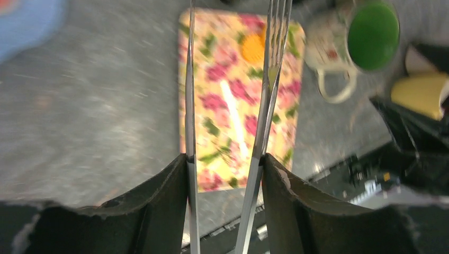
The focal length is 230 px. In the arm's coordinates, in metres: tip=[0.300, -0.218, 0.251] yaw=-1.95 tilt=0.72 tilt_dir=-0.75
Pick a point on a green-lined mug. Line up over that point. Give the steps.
Green-lined mug: at (364, 55)
Where the gripper would land: (180, 108)
Error right in the image: about 0.279 m
Error up in the image: about 0.082 m
Image right, in the arm's axes = (cos(yaw), sin(yaw)) = (cos(-1.95), sin(-1.95)) = (-0.370, -0.929)
Image up, in the arm's axes = (-sin(yaw), cos(yaw)) = (0.929, -0.370)
Move = error right * image right + error up * image up = 0.279 * (-0.370, -0.929) + 0.082 * (0.929, -0.370) = (-0.027, -0.290) m
Goal = tip + move = (0.300, -0.218) + (-0.027, -0.290) = (0.273, -0.508) m
Distance to move = sqrt((-0.027)^2 + (-0.290)^2) = 0.291 m
Lined up to begin with (within 0.02 m)? 0.291 >= 0.02, so no
